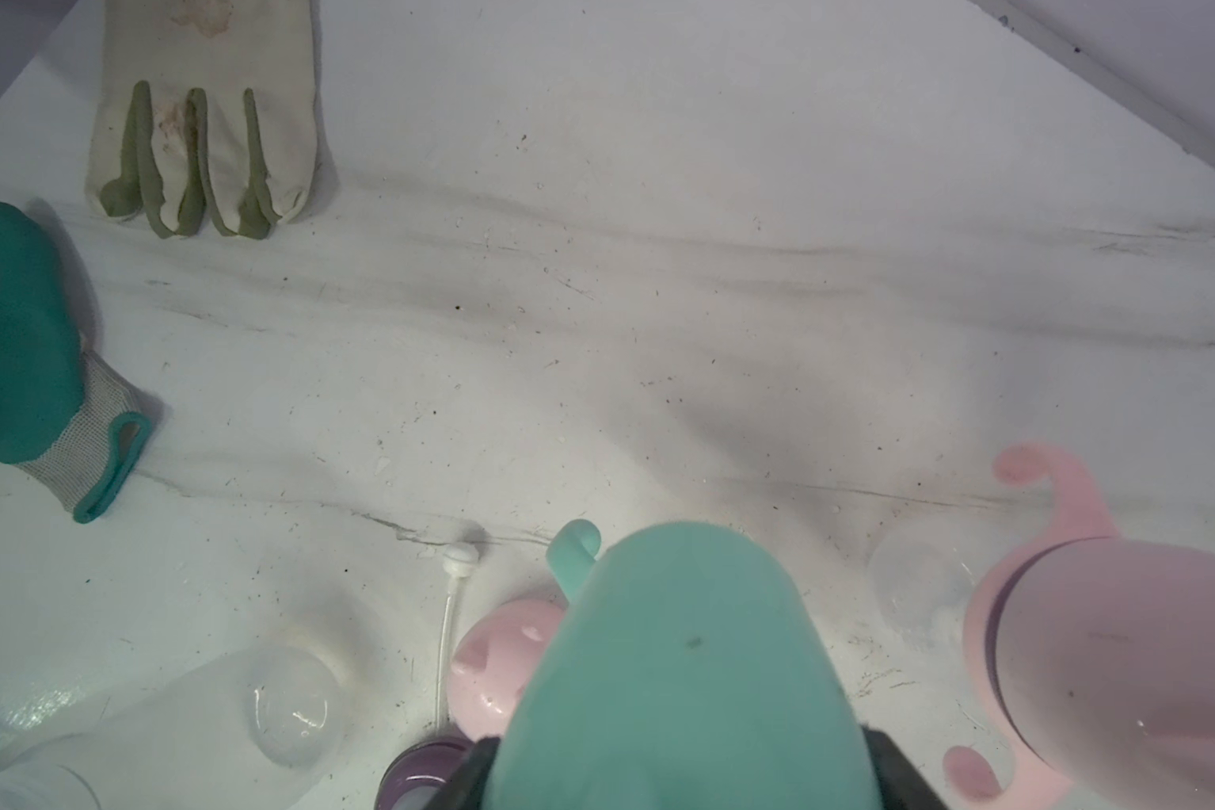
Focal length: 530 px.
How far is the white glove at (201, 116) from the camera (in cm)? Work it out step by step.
Actual size ≈ 14.0 cm
Edges: (97, 116), (314, 116)
Apparent size = 314 - 97 = 217 px
Distance = focal length × actual size / apparent size = 530 × 14.0 / 217 = 34.2 cm
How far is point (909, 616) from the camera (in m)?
0.29
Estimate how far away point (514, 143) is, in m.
0.32
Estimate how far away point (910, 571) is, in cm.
29.4
